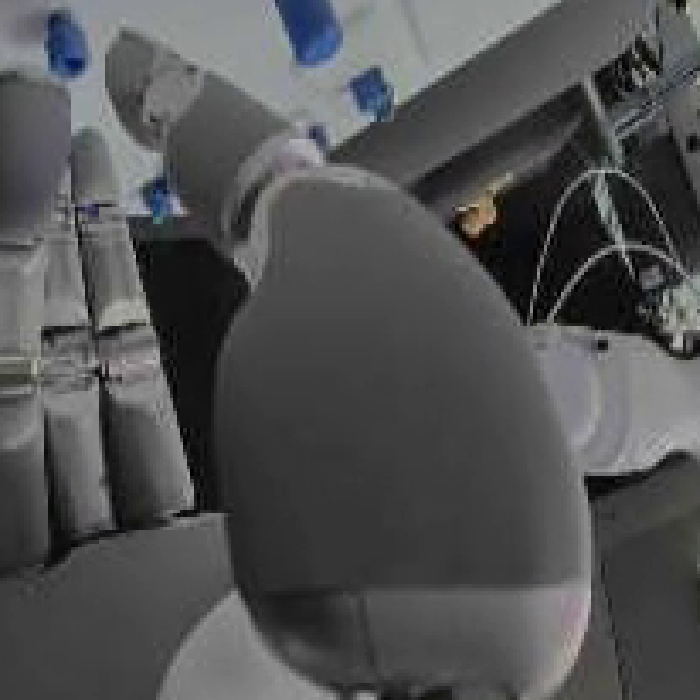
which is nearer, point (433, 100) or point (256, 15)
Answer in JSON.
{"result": "point (256, 15)"}
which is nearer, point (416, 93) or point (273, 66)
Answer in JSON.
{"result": "point (273, 66)"}
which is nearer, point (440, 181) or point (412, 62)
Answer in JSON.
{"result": "point (412, 62)"}
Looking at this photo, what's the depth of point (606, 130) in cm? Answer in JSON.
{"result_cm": 108.8}
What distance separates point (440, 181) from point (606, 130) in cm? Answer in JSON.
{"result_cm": 56.4}
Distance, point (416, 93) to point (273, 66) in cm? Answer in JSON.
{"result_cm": 20.2}
